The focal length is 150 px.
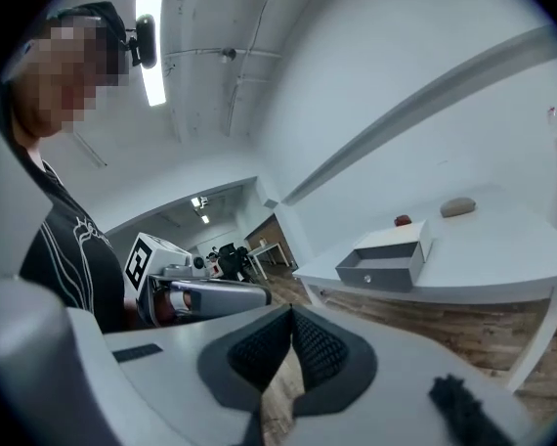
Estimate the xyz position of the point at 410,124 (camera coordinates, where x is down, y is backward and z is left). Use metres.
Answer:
(-0.727, -0.709, -0.926)

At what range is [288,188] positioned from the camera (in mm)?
2159

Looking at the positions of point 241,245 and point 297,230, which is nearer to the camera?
point 297,230

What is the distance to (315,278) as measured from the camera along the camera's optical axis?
0.581m

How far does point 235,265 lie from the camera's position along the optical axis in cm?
235.3

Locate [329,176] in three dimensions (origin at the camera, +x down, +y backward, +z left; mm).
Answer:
(-540, -1596, -582)

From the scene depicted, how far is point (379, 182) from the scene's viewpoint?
3.653 feet

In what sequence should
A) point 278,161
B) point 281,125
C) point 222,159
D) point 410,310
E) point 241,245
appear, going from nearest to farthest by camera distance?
point 410,310 < point 281,125 < point 278,161 < point 222,159 < point 241,245

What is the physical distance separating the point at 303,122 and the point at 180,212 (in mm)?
5055

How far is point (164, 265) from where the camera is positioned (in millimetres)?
151

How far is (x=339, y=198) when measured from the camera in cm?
159.0

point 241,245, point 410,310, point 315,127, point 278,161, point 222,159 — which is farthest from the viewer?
point 241,245

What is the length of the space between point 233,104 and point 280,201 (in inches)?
67.71

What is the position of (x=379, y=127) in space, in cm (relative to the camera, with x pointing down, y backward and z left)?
(-78.8, -92.2, -79.7)

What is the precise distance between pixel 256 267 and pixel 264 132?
3.819m

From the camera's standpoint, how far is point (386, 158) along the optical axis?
3.227 feet

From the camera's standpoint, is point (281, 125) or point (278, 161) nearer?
point (281, 125)

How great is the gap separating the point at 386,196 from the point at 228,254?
7.422 ft

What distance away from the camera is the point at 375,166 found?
1.093m

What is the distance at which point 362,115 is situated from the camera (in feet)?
2.958

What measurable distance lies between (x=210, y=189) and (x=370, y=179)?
7.371 ft

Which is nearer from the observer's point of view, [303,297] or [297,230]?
[303,297]

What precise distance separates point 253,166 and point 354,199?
1.834 metres
